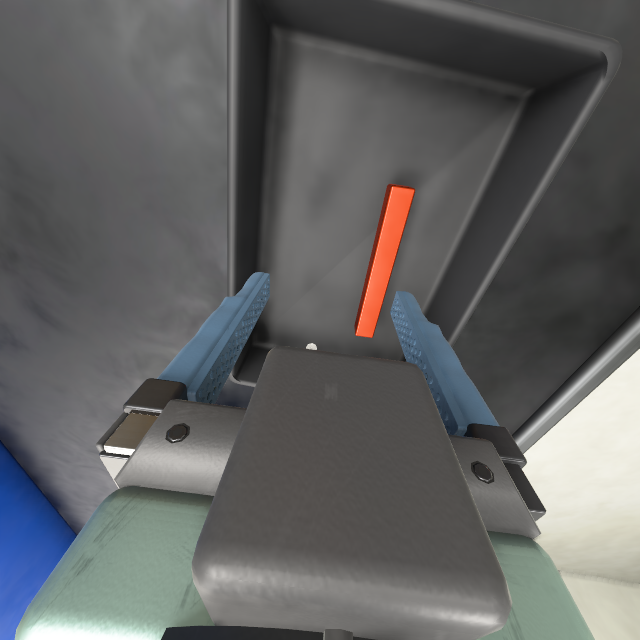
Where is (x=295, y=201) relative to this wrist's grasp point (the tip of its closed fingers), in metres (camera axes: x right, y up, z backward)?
(-0.027, 0.077, -0.035)

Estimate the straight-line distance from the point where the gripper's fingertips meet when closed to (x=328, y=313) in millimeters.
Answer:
88

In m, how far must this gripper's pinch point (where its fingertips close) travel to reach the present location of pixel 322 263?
0.069

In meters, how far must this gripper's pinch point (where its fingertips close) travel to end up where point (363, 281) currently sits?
0.076

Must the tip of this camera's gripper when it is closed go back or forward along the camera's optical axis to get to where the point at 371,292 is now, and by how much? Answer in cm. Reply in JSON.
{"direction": "forward", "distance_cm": 5.2}

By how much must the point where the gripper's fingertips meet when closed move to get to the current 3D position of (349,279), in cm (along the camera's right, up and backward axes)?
(1.9, 2.0, -6.7)

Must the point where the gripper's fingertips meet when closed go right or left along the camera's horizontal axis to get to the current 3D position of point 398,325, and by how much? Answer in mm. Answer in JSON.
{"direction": "right", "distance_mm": 38}

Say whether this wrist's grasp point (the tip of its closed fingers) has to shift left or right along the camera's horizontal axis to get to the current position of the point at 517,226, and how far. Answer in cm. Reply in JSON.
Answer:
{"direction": "right", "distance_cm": 11.0}

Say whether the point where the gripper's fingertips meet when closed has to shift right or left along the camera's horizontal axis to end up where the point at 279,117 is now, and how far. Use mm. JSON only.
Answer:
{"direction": "left", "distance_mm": 36}

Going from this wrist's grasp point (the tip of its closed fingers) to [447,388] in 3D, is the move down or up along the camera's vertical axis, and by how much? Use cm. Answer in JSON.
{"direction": "down", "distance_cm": 4.2}

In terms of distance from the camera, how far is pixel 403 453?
0.034 meters

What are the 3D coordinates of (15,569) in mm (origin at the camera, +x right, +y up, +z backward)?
(-606, -496, -508)

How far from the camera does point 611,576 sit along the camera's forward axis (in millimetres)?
2671

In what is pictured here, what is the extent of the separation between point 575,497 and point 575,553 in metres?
1.140

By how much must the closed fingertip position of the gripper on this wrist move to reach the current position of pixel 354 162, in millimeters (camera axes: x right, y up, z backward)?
(18, 98, -19)

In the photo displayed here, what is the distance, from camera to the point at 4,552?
0.480 metres

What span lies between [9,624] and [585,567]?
4363 mm

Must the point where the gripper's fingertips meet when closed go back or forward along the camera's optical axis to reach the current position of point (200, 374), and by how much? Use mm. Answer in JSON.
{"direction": "back", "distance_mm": 83}

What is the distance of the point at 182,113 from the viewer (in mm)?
183

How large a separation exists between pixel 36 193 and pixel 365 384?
1.081 ft
